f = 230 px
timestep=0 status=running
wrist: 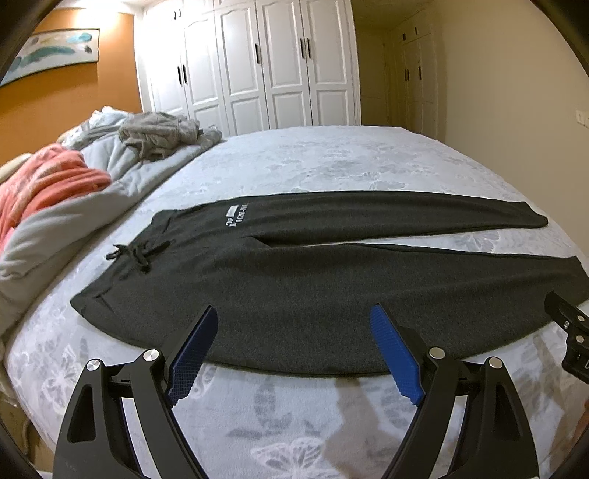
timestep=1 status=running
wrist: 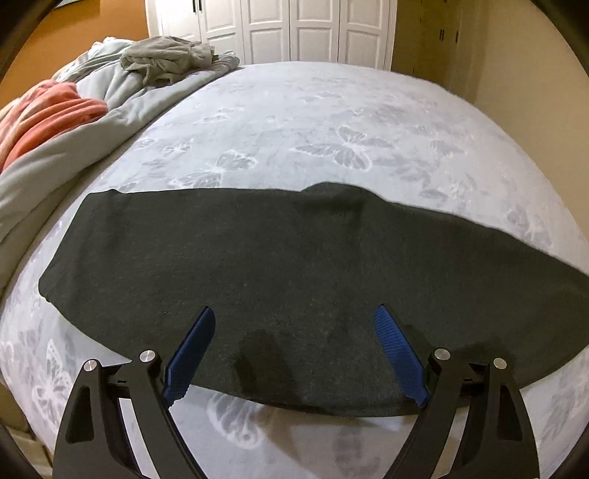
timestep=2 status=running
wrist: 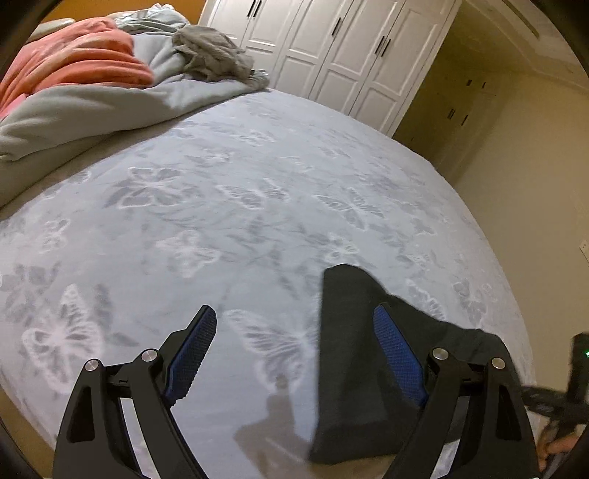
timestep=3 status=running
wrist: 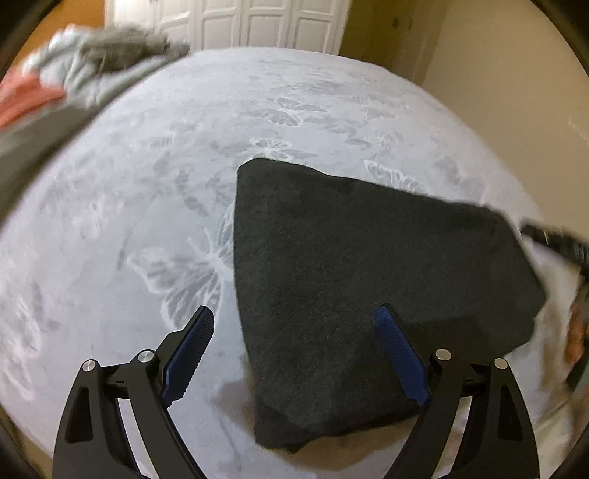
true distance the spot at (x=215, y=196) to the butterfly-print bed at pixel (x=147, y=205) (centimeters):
7.1
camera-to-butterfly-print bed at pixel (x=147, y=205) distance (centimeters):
18.5
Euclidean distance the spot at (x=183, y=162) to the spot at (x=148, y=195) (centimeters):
6.1
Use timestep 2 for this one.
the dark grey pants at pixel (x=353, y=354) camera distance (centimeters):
21.3
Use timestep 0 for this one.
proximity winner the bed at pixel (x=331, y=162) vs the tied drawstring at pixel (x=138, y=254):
tied drawstring
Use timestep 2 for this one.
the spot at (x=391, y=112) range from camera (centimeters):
175.2
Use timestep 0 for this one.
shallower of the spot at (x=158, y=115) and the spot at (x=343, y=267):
spot at (x=343, y=267)
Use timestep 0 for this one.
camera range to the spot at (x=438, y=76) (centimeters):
191.0
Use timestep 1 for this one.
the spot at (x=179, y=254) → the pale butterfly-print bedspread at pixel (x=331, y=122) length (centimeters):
34.9
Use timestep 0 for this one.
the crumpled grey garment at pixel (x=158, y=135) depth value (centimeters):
94.2
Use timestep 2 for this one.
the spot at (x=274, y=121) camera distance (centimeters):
69.8
